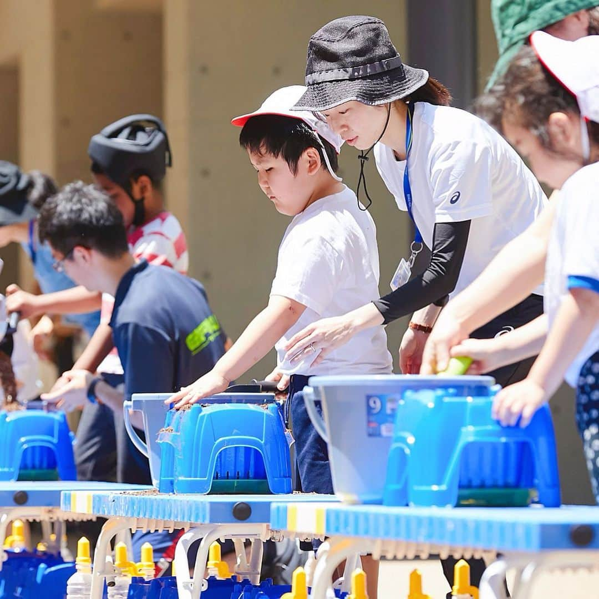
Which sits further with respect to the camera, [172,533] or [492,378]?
[172,533]

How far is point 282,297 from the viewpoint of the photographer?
17.3 feet

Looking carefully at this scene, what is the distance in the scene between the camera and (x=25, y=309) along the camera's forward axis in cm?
880

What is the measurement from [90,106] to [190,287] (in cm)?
857

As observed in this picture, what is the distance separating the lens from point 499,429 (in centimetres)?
354

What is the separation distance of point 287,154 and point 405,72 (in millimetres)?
491

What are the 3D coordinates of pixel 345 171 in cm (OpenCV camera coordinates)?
(23, -64, 1233)

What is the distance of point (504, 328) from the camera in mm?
5242

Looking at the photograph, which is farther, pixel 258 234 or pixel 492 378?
pixel 258 234

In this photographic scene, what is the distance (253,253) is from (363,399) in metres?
9.60

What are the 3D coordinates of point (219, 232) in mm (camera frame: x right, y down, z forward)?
(-433, -364, 13273)

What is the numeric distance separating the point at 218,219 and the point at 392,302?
843cm

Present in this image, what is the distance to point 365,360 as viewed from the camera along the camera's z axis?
5.58 metres

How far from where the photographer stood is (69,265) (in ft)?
26.2

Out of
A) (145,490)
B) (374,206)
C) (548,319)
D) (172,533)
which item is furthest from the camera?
(374,206)

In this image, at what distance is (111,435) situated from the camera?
337 inches

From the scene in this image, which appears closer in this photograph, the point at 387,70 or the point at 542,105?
the point at 542,105

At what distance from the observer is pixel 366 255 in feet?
18.6

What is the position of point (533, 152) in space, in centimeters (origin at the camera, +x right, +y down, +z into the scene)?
(35, -22, 363)

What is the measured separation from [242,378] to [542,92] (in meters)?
9.02

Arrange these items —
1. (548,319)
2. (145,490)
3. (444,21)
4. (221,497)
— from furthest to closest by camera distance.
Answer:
(444,21) → (145,490) → (221,497) → (548,319)

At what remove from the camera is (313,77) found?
5.25 metres

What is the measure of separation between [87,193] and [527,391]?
15.7 ft
